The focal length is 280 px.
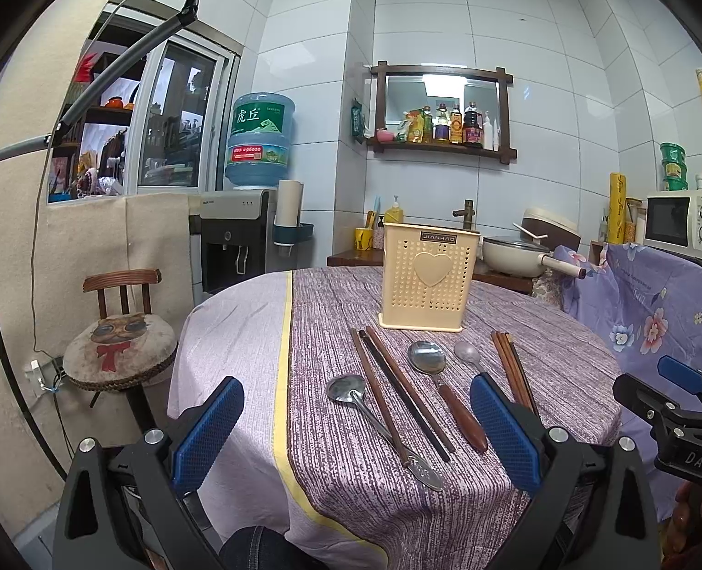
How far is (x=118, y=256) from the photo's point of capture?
684 millimetres

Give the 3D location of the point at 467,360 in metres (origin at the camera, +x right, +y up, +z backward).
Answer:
(0.140, -0.091, -0.311)

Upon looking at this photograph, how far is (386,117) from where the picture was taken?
1.338 m

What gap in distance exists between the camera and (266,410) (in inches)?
8.63

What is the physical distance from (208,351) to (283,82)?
1294 mm

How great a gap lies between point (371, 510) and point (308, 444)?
0.227 ft

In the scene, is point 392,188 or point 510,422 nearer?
point 510,422

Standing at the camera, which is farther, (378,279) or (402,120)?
(402,120)

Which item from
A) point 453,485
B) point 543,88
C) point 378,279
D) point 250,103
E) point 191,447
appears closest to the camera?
point 191,447

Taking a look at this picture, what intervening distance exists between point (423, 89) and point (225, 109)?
3.329ft

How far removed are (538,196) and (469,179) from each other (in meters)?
0.385

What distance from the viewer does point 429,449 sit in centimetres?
18.2

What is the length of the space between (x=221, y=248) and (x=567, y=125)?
1817 mm

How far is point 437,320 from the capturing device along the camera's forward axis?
16.30 inches

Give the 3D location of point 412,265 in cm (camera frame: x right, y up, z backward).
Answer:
(8.8, 2.8, -39.4)

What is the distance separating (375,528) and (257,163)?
1074 millimetres

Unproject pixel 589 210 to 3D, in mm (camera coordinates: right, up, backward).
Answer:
(1263, 415, -1064)

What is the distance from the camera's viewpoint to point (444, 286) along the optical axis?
400 millimetres

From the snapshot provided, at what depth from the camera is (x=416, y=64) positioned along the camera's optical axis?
1.192 metres

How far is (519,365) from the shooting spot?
301 millimetres

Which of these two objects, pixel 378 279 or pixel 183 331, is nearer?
pixel 183 331

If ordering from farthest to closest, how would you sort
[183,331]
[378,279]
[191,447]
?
[378,279] > [183,331] > [191,447]

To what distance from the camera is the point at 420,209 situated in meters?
1.384
